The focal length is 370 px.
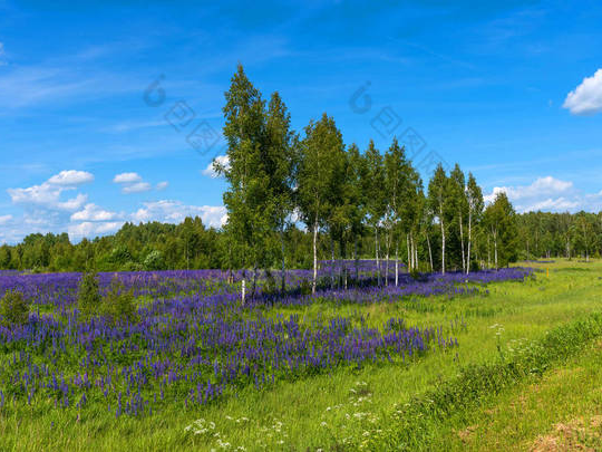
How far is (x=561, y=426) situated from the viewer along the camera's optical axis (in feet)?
18.6

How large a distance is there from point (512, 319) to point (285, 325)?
10.6 m

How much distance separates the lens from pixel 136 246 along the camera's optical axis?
226ft

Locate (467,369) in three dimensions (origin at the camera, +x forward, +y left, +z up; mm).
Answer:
(9025, -4009, -3462)

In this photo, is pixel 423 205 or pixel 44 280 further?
pixel 423 205

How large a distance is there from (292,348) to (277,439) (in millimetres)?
5064

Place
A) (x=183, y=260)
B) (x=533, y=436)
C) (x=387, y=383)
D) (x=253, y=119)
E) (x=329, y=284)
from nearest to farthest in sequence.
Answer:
(x=533, y=436), (x=387, y=383), (x=253, y=119), (x=329, y=284), (x=183, y=260)

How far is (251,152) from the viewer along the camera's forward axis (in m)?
21.2

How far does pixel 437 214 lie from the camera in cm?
4899

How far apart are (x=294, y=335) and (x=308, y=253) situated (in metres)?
44.5

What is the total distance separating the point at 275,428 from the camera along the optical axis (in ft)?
21.5

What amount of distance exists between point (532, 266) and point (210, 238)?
2507 inches

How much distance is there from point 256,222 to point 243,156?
3.84 m

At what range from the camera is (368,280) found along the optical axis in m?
35.3

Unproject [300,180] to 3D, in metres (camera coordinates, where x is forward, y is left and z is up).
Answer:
(25.71, 0.06, 3.18)

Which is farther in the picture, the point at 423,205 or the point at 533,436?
the point at 423,205

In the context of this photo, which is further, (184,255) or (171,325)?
(184,255)

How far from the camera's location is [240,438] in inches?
250

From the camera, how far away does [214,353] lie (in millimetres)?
10856

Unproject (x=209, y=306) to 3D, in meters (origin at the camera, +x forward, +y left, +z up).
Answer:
(18.35, 4.59, -3.99)

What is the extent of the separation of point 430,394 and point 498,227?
59.7m

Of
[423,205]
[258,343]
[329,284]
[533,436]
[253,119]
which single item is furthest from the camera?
[423,205]

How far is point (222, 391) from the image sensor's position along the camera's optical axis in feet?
27.6
